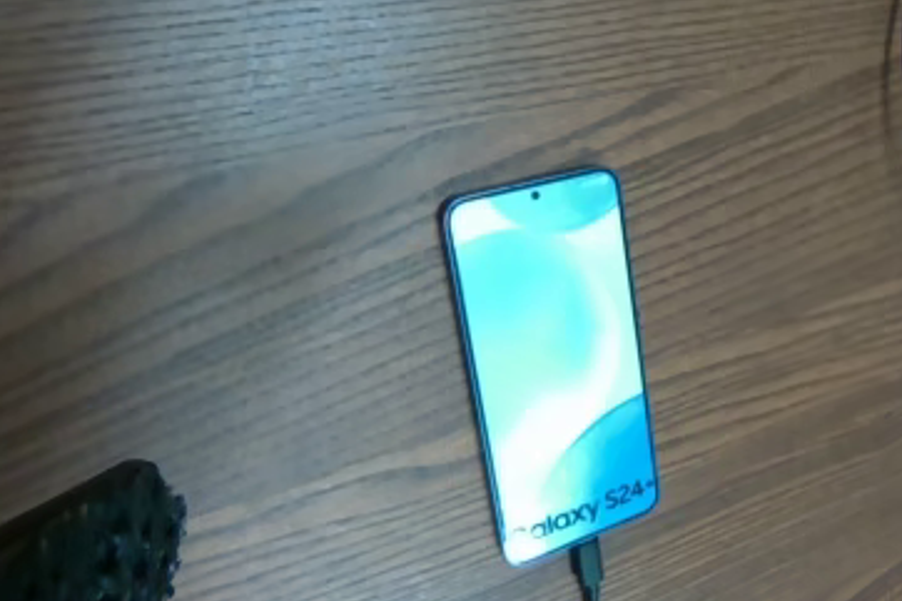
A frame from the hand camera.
In the approach direction, what's the distance between the fingertips and the phone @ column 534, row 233? In cm, please. Leave out the unit.
=> 21.2
Tell me if the tool tip is pointed at the phone with no more than 3 centimeters of miss.
=> no
